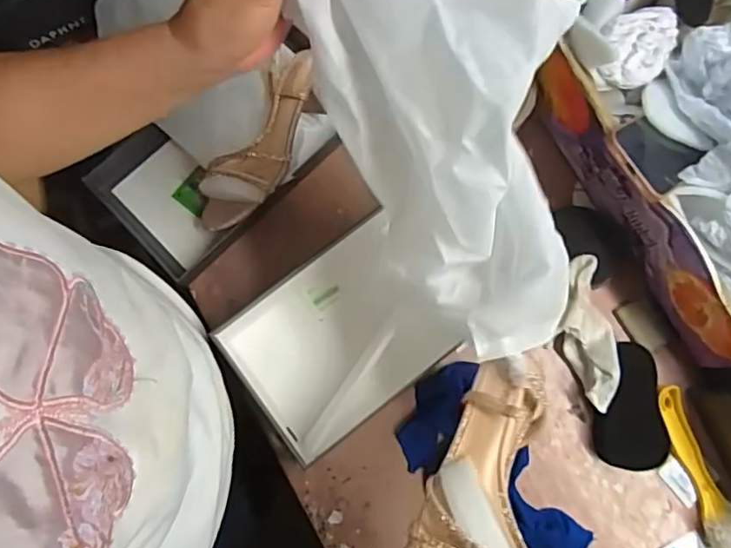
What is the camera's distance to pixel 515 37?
12.00 inches

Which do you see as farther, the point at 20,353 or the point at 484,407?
the point at 484,407

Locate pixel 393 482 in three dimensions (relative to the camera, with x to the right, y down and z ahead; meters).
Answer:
(0.029, 0.218, 0.629)

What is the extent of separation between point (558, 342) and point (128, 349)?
0.467m

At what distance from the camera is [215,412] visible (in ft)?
1.526

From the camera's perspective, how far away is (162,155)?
664mm

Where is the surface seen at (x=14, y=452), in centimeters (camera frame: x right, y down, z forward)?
(-14.9, 7.6, 25.0)

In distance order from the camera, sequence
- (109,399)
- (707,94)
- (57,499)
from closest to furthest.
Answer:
(57,499), (109,399), (707,94)

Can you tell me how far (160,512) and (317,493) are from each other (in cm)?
27.7

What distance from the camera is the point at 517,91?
308 mm

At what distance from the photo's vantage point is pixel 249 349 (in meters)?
0.696

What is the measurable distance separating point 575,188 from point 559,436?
11.06 inches

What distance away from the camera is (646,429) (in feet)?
2.065

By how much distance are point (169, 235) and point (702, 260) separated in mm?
544

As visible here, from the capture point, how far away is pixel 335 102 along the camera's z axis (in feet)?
1.212

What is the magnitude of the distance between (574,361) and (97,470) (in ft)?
1.651

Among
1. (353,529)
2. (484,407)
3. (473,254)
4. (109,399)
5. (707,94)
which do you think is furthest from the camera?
(353,529)

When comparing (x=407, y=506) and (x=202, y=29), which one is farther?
(x=407, y=506)

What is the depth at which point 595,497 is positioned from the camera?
63.7 centimetres

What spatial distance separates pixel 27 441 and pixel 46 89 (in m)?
0.222

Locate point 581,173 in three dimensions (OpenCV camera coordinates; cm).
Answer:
(24.2, -11.4, 66.1)

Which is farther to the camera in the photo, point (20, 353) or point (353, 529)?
point (353, 529)

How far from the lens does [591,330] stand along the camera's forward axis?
62.1 centimetres
